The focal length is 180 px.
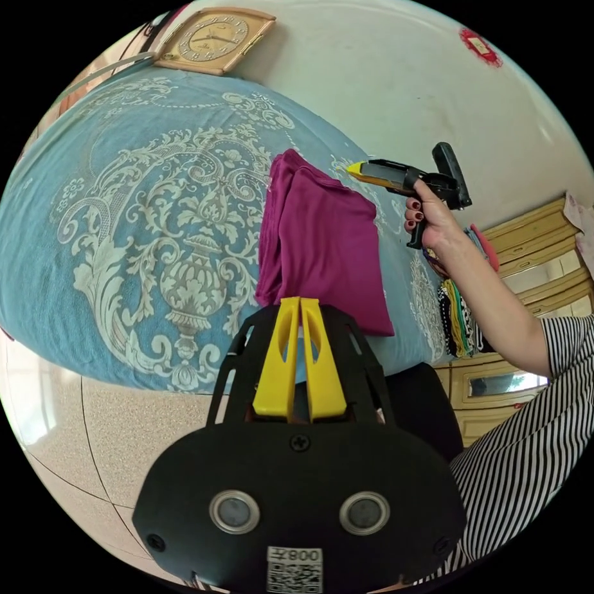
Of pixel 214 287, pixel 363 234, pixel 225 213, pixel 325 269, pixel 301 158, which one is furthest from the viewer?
pixel 363 234

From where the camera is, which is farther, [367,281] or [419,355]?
[419,355]

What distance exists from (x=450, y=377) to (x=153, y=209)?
2.585 meters

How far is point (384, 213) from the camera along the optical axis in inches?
30.45

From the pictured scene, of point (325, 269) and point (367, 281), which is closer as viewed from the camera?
point (325, 269)

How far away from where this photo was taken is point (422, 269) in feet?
2.961

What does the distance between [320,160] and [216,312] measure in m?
0.671

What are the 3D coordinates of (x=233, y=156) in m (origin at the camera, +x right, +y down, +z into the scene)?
(-0.153, -0.341, 0.350)

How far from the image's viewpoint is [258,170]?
380 millimetres

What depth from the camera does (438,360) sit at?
2.423ft

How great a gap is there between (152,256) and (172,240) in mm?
40

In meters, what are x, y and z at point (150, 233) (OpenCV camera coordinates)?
(-0.220, -0.099, 0.212)

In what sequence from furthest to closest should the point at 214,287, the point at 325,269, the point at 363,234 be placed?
1. the point at 363,234
2. the point at 325,269
3. the point at 214,287

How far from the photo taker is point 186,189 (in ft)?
0.861

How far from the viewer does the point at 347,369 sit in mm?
75

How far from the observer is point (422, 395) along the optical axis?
47.9 centimetres

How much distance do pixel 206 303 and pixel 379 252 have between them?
0.580m

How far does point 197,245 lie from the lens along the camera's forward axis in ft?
0.826

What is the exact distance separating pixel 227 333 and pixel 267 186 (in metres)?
0.340

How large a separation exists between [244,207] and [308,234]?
139 mm

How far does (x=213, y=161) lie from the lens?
313mm

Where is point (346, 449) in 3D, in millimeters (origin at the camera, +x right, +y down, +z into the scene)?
(15, 47, 42)
